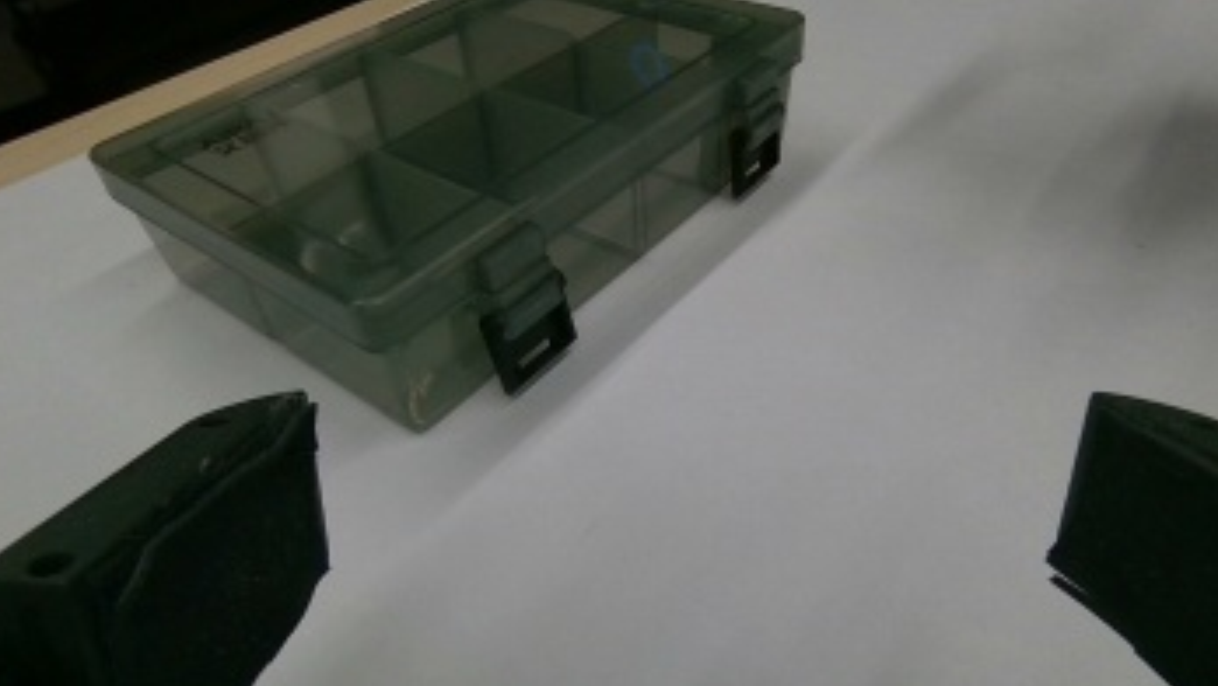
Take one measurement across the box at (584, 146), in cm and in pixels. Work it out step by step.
Actual size ≈ 20.9 cm
Edge pixels: (220, 304), (799, 54)
Size in pixels = sqrt((799 - 220)^2 + (304 - 54)^2) = 631 px
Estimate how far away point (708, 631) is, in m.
0.16
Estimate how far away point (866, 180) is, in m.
0.28
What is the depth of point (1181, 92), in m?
0.32
